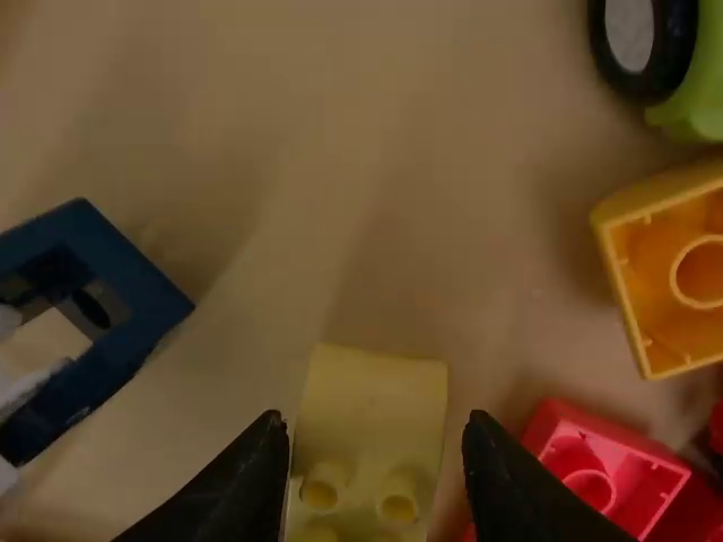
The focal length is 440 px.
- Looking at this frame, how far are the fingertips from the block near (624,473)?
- roughly 0.059m
